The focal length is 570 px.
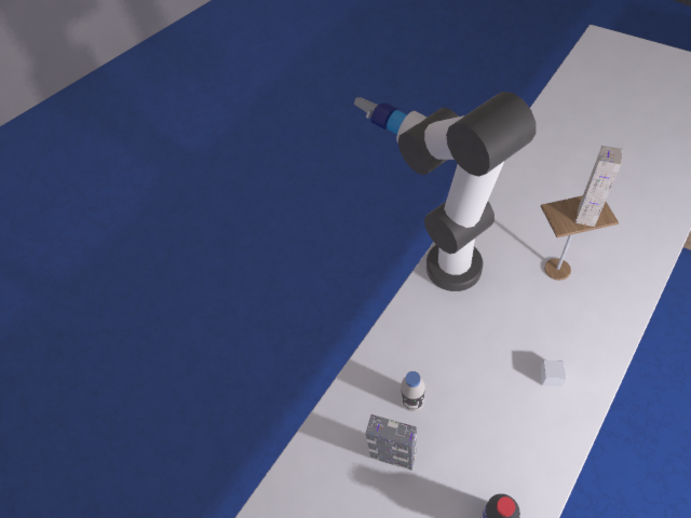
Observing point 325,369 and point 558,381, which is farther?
point 325,369

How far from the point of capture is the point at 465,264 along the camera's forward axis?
136.6 centimetres

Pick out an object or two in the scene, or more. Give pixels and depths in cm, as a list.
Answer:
- block [553,372]: 122.2 cm
- bottle [412,392]: 116.6 cm
- box [599,185]: 110.5 cm

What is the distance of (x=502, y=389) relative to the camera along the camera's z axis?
49.46 inches

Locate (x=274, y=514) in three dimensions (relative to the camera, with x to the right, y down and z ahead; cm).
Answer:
(-14.3, 51.6, 115.6)

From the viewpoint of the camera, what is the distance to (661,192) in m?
1.513

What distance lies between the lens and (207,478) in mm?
1850

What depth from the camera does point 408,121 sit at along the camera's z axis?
1.255 m

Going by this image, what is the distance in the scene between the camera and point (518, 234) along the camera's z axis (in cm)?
148.1

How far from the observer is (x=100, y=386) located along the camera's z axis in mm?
2070

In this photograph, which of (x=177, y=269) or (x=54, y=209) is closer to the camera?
(x=177, y=269)

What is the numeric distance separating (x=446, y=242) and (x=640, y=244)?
54.2 centimetres

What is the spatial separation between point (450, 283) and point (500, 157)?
1.532ft

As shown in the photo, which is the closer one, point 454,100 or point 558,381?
point 558,381

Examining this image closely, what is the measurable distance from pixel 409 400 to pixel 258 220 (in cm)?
141.5

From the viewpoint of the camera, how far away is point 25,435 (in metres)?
1.993

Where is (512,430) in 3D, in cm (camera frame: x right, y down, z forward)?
(35.1, 36.0, 120.5)

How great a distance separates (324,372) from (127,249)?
3.383 feet
